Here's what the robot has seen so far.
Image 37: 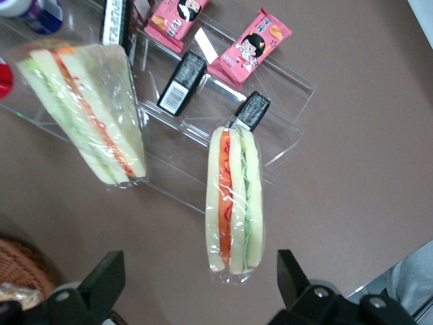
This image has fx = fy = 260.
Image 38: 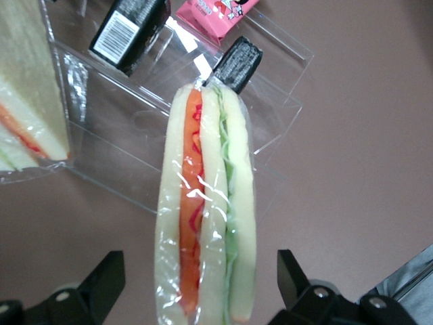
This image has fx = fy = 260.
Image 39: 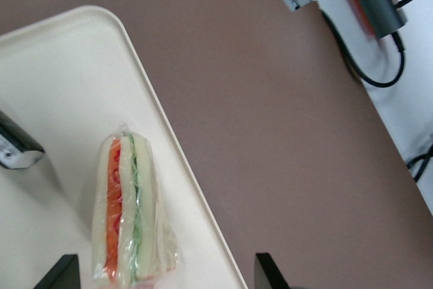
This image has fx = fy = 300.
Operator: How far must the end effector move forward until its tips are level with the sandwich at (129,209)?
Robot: approx. 8.9 centimeters
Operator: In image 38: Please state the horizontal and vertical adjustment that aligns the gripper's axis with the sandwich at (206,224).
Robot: 0.4 centimeters right and 2.7 centimeters up
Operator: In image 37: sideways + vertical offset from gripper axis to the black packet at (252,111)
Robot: 4.7 centimeters right and 9.3 centimeters up
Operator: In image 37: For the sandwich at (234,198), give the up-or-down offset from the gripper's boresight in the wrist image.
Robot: 1.1 centimeters up
